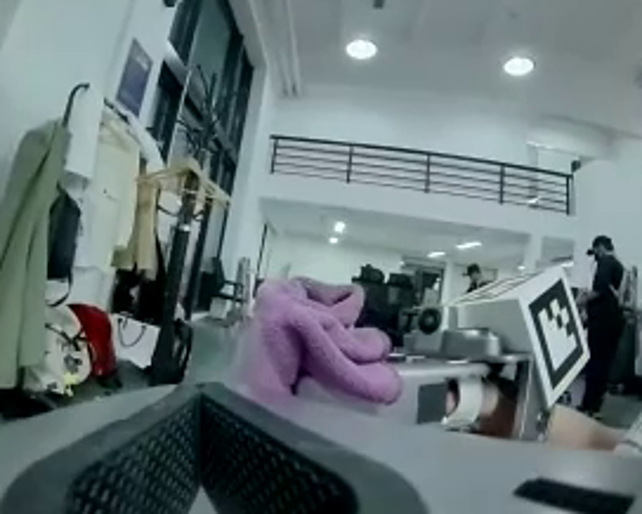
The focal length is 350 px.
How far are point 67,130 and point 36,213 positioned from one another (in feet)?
1.308

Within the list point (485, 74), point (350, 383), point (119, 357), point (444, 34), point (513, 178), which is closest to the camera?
point (350, 383)

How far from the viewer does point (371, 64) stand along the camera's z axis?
638.9 cm

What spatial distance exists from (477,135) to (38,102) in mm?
7621

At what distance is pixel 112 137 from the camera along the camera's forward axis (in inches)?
55.68

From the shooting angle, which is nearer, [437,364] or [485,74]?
[437,364]

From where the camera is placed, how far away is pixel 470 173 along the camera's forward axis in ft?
23.395

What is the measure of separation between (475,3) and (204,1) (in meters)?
3.916

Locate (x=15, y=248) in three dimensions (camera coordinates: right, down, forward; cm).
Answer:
(-107.6, -0.3, 96.9)

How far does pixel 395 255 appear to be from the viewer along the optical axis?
293.11 inches

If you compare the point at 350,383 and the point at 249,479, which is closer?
the point at 249,479

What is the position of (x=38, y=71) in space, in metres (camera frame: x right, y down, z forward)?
(-1.237, -0.856, 1.144)

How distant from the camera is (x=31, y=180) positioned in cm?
103.0

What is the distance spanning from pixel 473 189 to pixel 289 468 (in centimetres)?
778.6

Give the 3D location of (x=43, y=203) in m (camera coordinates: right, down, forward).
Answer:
(-1.043, -0.189, 1.074)

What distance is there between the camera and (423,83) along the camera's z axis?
22.492 ft

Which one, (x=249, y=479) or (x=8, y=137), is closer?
(x=249, y=479)

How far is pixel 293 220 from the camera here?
7.130 m

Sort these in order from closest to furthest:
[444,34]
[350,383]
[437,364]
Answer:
[350,383], [437,364], [444,34]

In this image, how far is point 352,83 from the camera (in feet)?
22.738

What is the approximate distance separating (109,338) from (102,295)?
54.3 cm

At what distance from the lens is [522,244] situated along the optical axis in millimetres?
7476

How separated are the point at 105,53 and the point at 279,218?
18.008 ft
